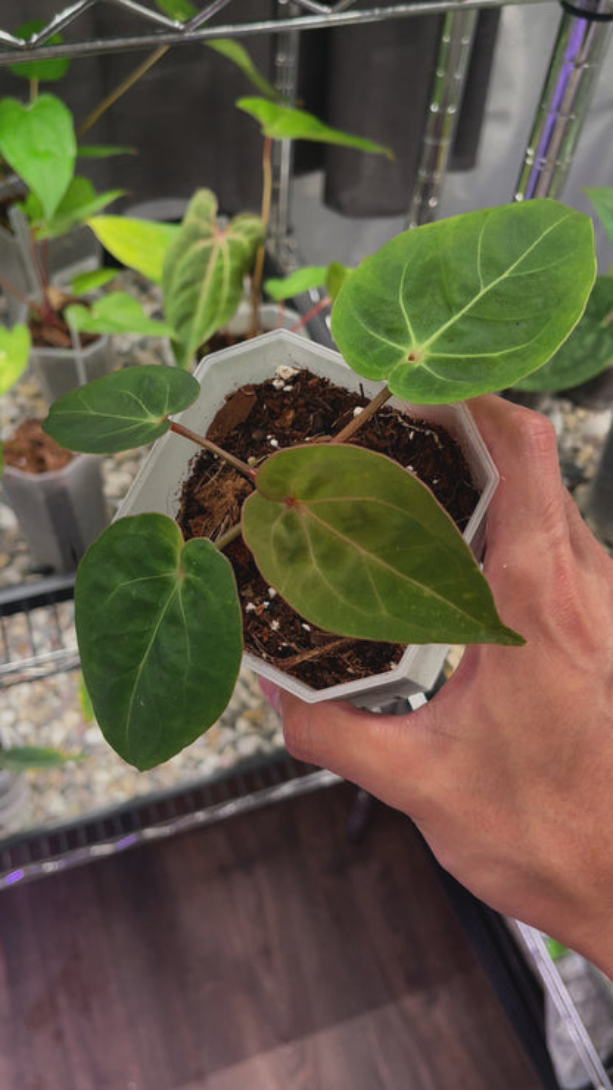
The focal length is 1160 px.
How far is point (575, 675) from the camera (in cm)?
31.1
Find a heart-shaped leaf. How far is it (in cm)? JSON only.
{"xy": [367, 551], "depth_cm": 25.7}
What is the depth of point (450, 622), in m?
0.24
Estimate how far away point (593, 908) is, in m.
0.32
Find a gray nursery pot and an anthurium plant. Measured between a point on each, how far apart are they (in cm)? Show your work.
Gray nursery pot: pixel (336, 371), depth ~ 33.7 cm
Anthurium plant: pixel (329, 488), depth ~ 26.2 cm
Difference in the image plane ~ 3.8 cm
Depth difference = 33.7 - 26.2 = 7.5 cm
Total distance = sqrt(difference in the image plane**2 + depth difference**2) = sqrt(3.8**2 + 7.5**2) = 8.4 cm
